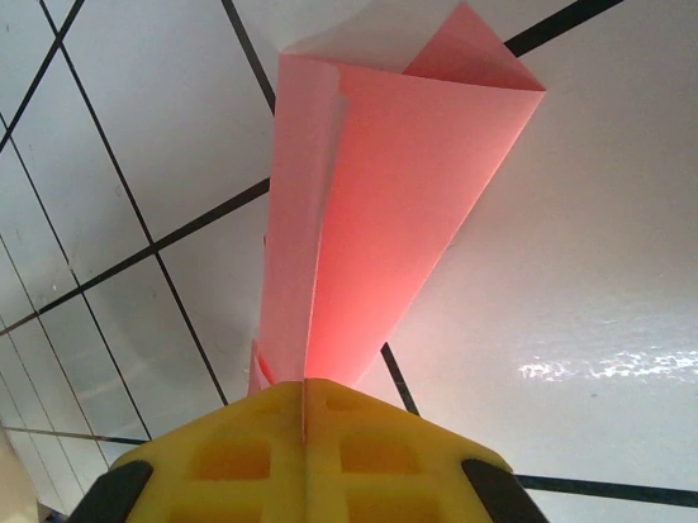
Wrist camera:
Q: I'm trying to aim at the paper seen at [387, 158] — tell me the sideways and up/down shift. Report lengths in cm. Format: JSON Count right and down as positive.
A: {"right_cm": 2.0, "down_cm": -3.4}
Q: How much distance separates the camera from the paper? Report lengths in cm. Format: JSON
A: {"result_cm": 11.7}
